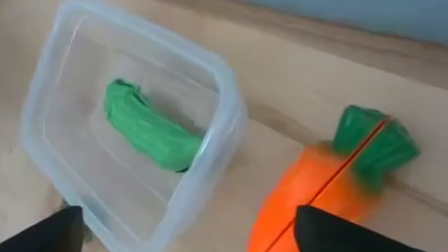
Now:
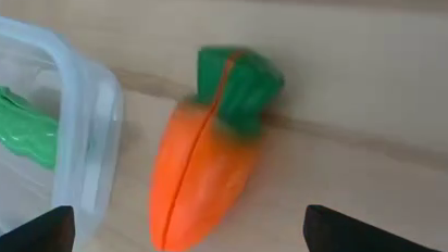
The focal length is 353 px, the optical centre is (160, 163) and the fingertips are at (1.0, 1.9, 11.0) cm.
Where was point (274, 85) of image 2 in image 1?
[411, 154]
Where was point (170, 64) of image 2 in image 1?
[297, 107]
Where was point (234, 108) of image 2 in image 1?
[367, 164]
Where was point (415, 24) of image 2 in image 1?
out of view
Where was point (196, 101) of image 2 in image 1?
[332, 149]
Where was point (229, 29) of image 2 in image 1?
[364, 93]
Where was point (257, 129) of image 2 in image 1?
[379, 187]
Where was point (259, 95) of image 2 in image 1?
[394, 159]
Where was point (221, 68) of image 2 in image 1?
[369, 129]
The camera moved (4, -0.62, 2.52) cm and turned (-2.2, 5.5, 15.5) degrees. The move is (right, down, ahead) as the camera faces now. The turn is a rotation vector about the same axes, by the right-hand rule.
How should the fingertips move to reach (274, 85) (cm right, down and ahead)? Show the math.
In image 1: (411, 154)
Lens distortion: small
Without the rotation = (411, 154) rotated by (2.2, -5.5, -15.5) degrees = (352, 83)
Parallax in x = 352 - 274 = 78 px
Pixels from centre = 352 - 160 = 192 px
Depth = (focal length · move right - pixels from centre · move ahead) / parallax = (353 · 4 - 192 · 2.52) / 78 = (1412 - 483.84) / 78 = 928.16 / 78 = 11.9 cm
Right of the camera = (x - centre x) · depth / focal length = (274 - 160) · 11.9 / 353 = 3.8 cm
Down from the camera = (y - centre y) · depth / focal length = (85 - 163) · 11.9 / 353 = -2.6 cm
Offset = (right, down, depth) - fingertips = (3.8, -2.6, 11.9) - (1.0, 1.9, 11.0) = (2.8, -4.5, 0.9) cm
Between the fingers? no
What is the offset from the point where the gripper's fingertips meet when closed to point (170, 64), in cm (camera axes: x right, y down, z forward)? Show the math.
In image 1: (297, 107)
Lens distortion: small
Without the rotation = (297, 107) rotated by (2.2, -5.5, -15.5) degrees = (240, 66)
Parallax in x = 240 - 170 = 70 px
Pixels from centre = 240 - 160 = 80 px
Depth = (focal length · move right - pixels from centre · move ahead) / parallax = (353 · 4 - 80 · 2.52) / 70 = (1412 - 201.6) / 70 = 1210.4 / 70 = 17.3 cm
Right of the camera = (x - centre x) · depth / focal length = (170 - 160) · 17.3 / 353 = 0.5 cm
Down from the camera = (y - centre y) · depth / focal length = (64 - 163) · 17.3 / 353 = -4.9 cm
Offset = (right, down, depth) - fingertips = (0.5, -4.9, 17.3) - (1.0, 1.9, 11.0) = (-0.5, -6.8, 6.3) cm
Between the fingers? no
